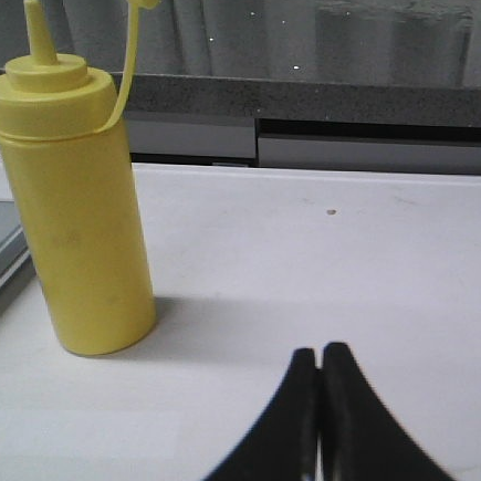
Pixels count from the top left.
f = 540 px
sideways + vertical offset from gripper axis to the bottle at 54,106 Left: 12.8 centimeters; up: 3.8 centimeters.
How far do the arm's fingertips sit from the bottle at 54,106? Approximately 21.1 centimeters.
